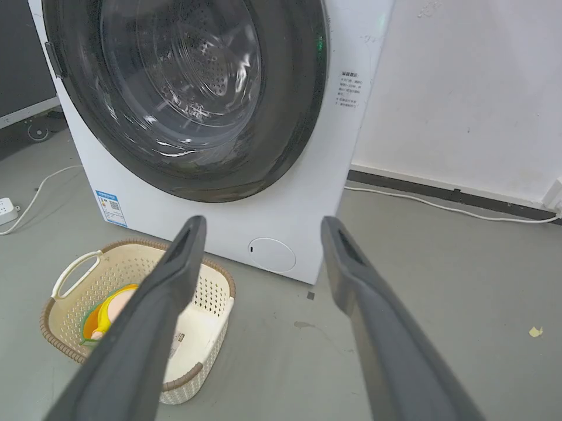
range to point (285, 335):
24.2 in.
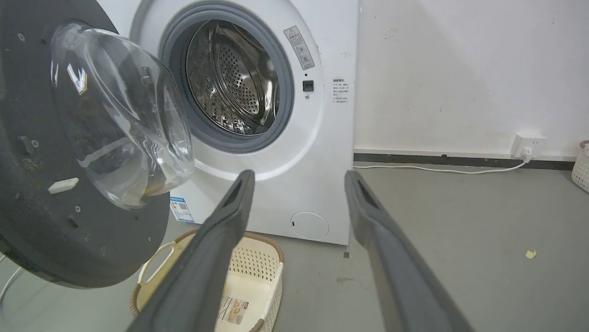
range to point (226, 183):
25.3 in.
